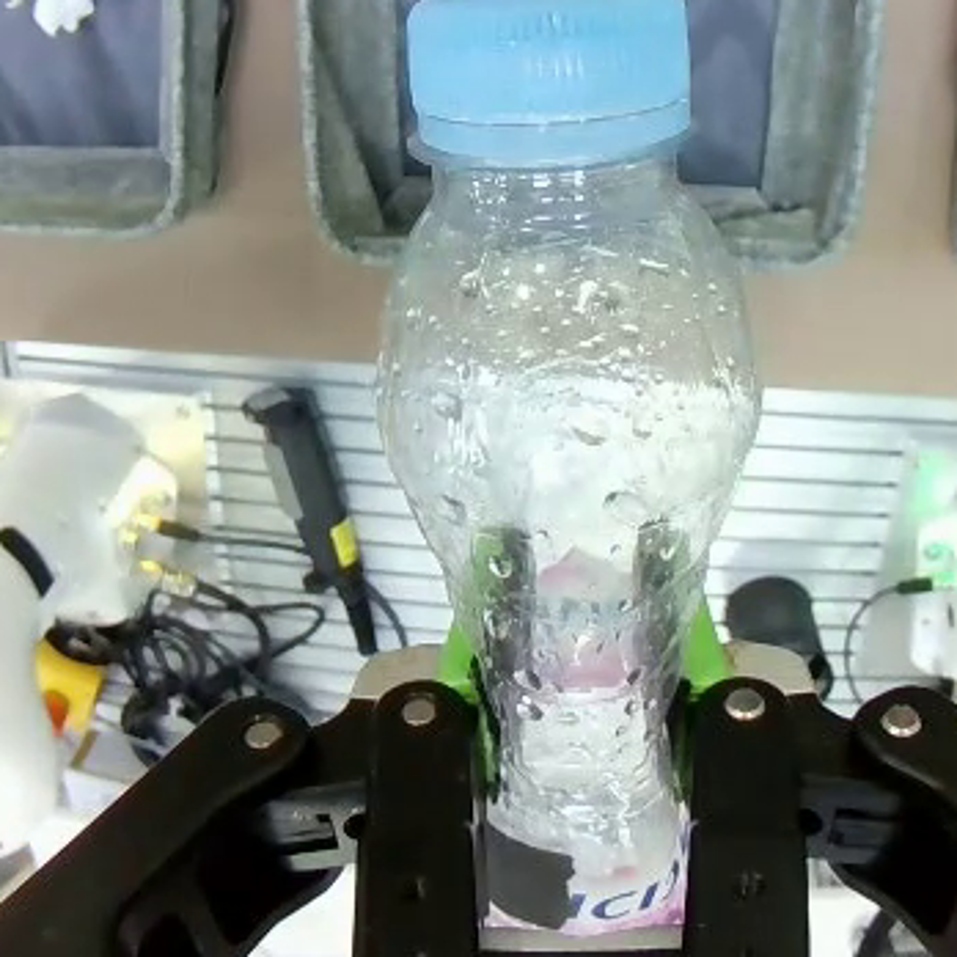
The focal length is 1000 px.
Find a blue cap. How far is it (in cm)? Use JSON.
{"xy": [548, 72], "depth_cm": 9.4}
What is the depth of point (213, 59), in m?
0.527
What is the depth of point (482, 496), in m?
0.098
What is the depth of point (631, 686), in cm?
10.6
